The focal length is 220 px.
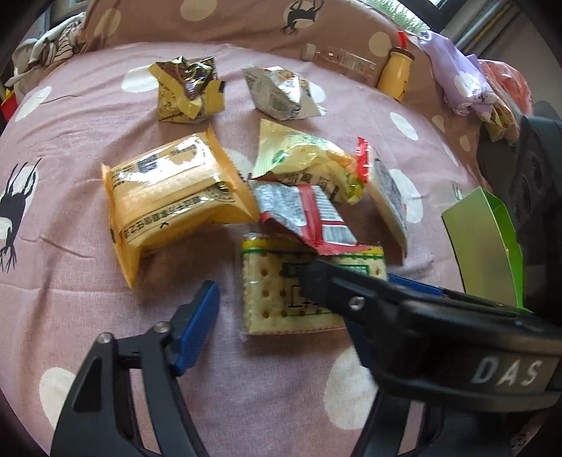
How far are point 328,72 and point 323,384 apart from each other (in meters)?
0.44

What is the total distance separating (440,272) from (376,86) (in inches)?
16.77

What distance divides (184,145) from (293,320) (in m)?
0.12

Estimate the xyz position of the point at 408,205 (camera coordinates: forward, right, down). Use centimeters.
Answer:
(21.1, 14.2, -2.7)

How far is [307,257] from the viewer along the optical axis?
5.02 inches

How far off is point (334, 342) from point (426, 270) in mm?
128

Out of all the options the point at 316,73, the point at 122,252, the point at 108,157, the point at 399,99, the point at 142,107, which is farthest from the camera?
the point at 399,99

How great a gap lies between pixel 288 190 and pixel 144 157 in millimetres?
92

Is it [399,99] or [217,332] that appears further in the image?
[399,99]

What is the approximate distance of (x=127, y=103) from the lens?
14.2 centimetres

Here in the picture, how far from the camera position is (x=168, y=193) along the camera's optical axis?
0.10 meters

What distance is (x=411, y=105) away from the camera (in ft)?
1.37

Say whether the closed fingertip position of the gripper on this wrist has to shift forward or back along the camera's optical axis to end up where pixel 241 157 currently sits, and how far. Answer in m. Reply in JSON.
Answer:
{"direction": "forward", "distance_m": 0.032}

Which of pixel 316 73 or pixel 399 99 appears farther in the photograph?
pixel 399 99

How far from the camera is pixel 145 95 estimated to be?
0.502 ft

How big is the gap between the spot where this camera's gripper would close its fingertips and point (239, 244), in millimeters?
37

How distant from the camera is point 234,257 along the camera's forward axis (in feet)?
0.42

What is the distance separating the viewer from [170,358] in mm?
60

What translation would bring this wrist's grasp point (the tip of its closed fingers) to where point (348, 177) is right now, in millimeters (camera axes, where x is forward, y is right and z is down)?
(10, 46, -71)

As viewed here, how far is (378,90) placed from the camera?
0.36m

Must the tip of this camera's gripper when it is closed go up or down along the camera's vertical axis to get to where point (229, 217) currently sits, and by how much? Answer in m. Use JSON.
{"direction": "up", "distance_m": 0.042}

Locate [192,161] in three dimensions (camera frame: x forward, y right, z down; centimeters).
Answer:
(11.5, -5.3, -4.0)

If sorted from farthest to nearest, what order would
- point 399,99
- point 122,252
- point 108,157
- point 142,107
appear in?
point 399,99, point 142,107, point 108,157, point 122,252

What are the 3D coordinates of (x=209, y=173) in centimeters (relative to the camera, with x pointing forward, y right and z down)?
(11.5, -4.1, -3.2)

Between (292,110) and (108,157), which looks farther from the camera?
(292,110)

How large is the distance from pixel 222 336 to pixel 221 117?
176 mm

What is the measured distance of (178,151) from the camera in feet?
0.38
